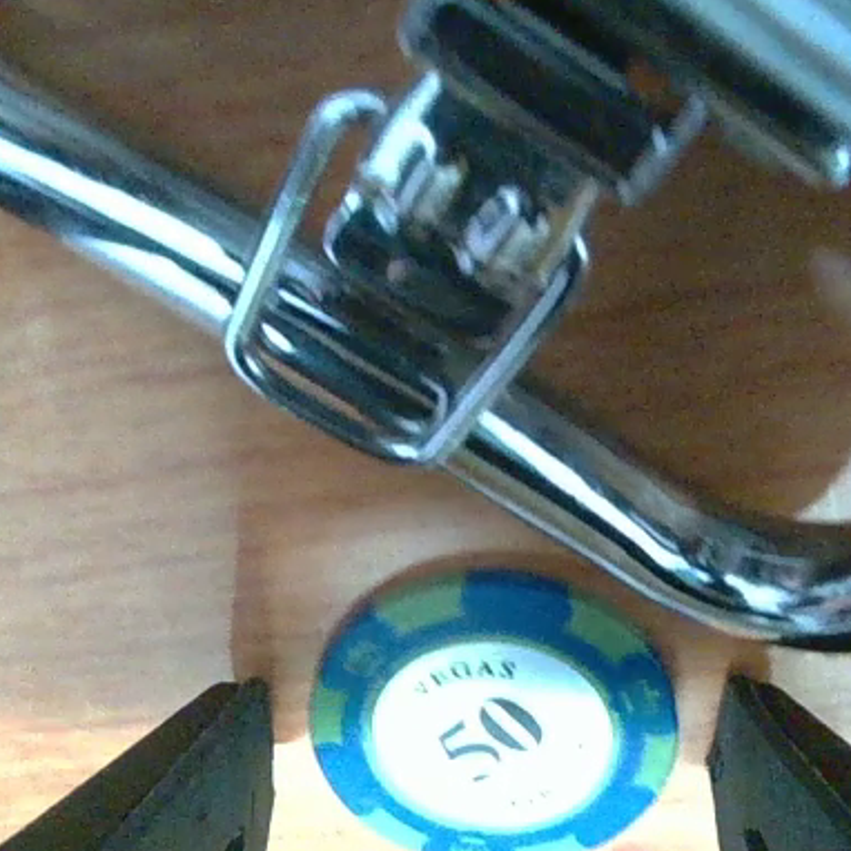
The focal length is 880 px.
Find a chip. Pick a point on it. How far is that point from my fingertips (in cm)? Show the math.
Where the fingertips would meet: pixel (494, 729), depth ≈ 9.5 cm
Chip: pixel (495, 716), depth ≈ 9.3 cm
Forward = object depth − fingertip depth = 9.3 − 9.5 = -0.2 cm
Right of the fingertips ≈ 0.0 cm
Down from the fingertips ≈ -0.2 cm
Distance = √(forward² + right² + down²) = √((-0.2)² + 0.0² + (-0.2)²) = 0.3 cm
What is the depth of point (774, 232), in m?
0.07
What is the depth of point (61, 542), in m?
0.09
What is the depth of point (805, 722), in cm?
8.0
